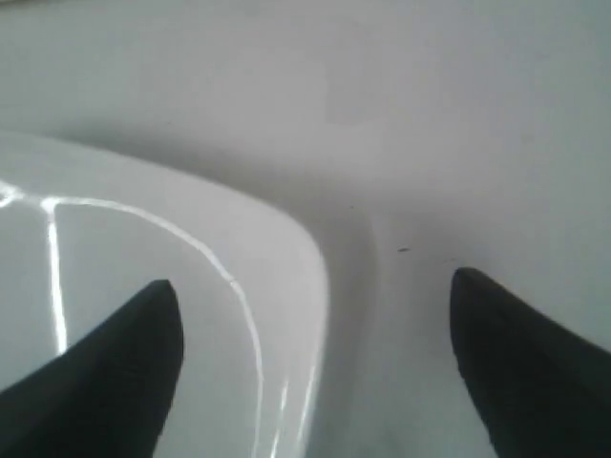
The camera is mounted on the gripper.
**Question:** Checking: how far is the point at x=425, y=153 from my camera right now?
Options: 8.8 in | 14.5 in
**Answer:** 8.8 in

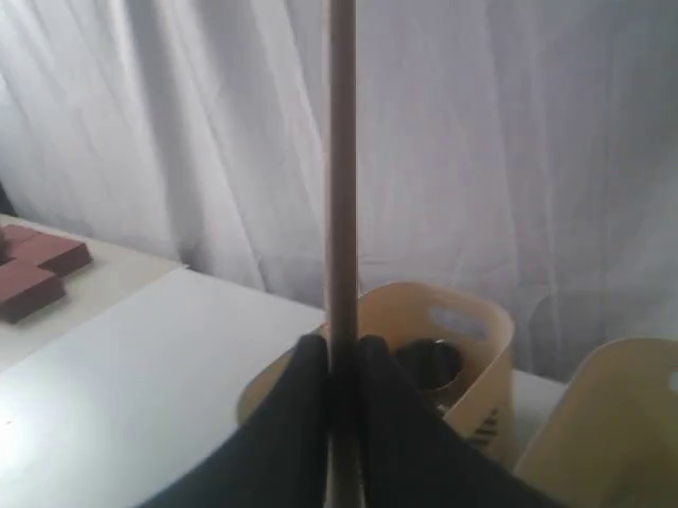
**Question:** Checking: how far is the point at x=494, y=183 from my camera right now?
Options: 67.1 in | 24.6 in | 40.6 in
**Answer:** 24.6 in

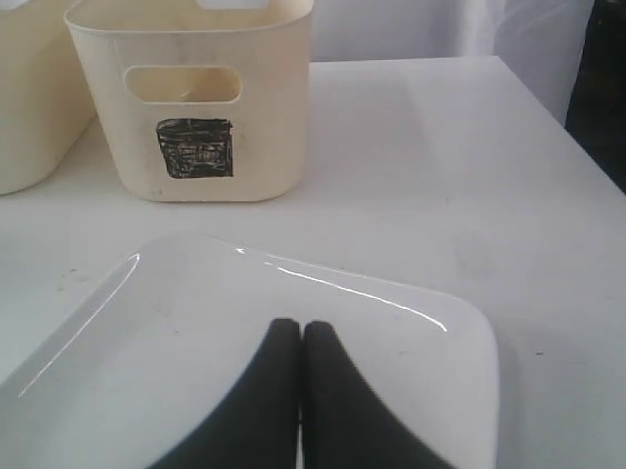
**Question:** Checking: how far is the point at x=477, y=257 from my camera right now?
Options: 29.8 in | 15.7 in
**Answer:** 15.7 in

